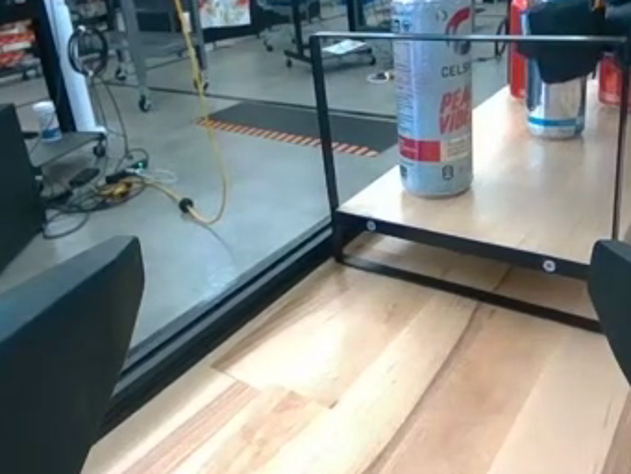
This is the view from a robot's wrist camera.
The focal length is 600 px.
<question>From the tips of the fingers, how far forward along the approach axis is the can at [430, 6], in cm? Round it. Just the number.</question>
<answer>33</answer>
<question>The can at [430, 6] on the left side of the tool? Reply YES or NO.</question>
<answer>NO.</answer>
